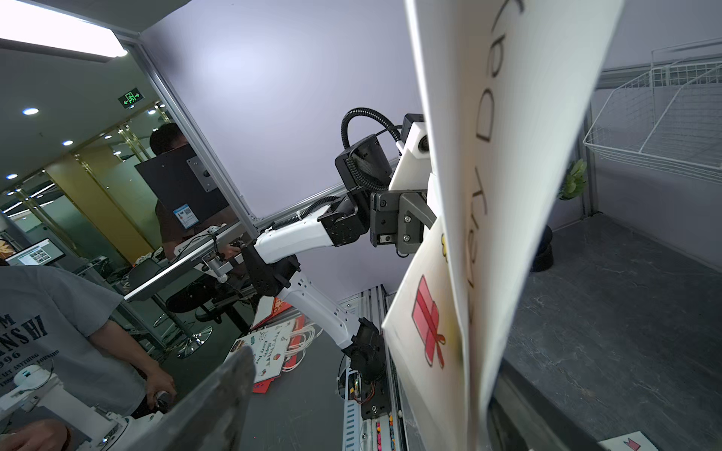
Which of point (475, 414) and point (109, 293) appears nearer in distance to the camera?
point (475, 414)

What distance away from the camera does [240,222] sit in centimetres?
88.7

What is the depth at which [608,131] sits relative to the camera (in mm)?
646

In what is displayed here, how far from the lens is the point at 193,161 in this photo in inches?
32.47

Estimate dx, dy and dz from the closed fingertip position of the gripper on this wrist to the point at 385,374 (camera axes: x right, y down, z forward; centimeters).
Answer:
(5.7, 31.2, 53.9)

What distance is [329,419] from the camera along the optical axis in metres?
0.606

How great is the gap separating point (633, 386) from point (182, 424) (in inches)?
26.10

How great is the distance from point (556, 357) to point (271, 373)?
75.5 centimetres

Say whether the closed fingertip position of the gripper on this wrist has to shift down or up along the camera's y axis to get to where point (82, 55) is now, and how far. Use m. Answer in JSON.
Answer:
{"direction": "up", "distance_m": 0.335}

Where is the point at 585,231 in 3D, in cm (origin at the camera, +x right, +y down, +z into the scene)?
(65.3, 3.4, 74.2)

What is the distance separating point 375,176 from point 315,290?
334 millimetres

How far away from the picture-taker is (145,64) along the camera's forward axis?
63.7cm

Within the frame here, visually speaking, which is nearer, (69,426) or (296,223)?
(296,223)

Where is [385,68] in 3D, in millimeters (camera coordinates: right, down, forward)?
(60, -372, 668)

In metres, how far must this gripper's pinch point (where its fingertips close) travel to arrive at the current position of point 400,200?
0.190

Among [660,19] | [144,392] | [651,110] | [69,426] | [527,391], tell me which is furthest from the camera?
[144,392]

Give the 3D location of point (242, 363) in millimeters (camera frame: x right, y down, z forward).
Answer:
(-42, 47, 88)

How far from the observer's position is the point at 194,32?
632 millimetres

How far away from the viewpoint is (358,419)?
1.887 ft

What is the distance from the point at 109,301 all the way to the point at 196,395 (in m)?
1.478

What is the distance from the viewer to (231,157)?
75.3 centimetres

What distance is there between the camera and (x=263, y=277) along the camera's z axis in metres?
0.500

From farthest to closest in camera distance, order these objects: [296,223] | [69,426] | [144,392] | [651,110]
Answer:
1. [144,392]
2. [69,426]
3. [651,110]
4. [296,223]

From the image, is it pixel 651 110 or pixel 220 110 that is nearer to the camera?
pixel 651 110

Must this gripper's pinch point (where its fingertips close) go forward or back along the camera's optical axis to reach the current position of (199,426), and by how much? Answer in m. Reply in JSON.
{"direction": "back", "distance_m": 0.029}

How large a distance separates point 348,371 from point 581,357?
1.708 ft

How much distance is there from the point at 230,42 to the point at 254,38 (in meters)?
0.063
